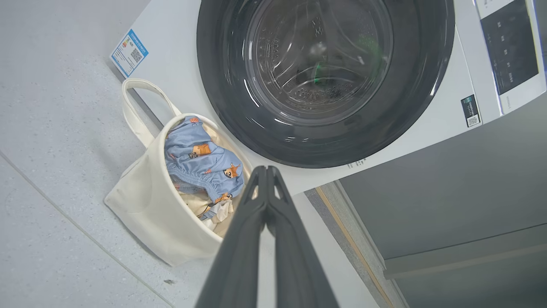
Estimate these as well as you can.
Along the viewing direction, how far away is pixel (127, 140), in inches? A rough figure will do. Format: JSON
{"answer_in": 21}
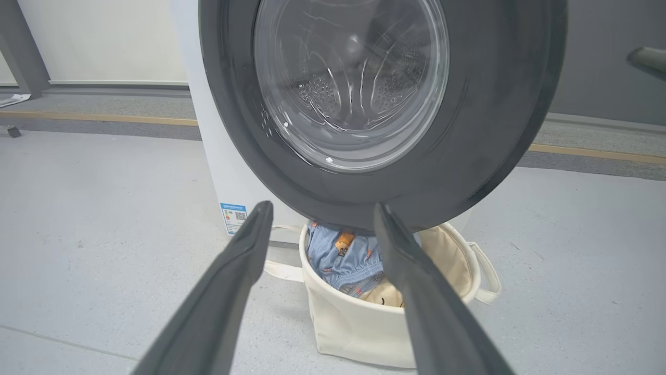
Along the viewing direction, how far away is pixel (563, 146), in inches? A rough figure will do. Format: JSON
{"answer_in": 44}
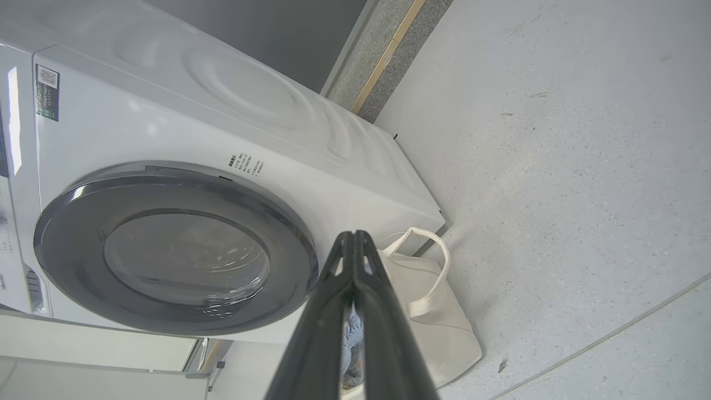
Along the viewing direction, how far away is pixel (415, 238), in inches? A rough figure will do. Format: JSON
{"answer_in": 24}
